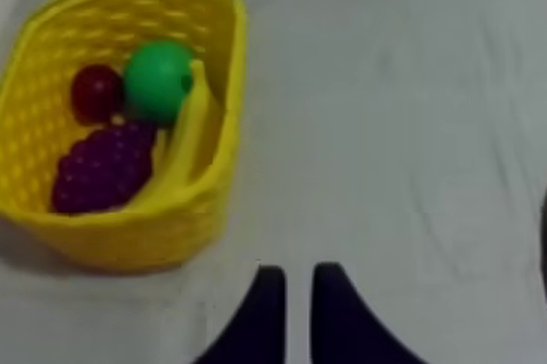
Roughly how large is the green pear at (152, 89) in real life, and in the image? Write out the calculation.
True span: about 6.7 cm
Edges: (142, 117), (172, 42)
Span in pixels = sqrt((172 - 142)^2 + (117 - 42)^2) = 81 px
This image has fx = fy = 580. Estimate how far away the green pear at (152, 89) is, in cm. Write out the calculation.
Depth = focal length * true span / span in pixels = 580 * 6.7 / 81 = 48.0 cm
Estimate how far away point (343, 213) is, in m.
0.443
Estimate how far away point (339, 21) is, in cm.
57.1
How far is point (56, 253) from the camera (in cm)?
43.8
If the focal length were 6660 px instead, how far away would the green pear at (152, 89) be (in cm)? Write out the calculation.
Depth = focal length * true span / span in pixels = 6660 * 6.7 / 81 = 550.9 cm
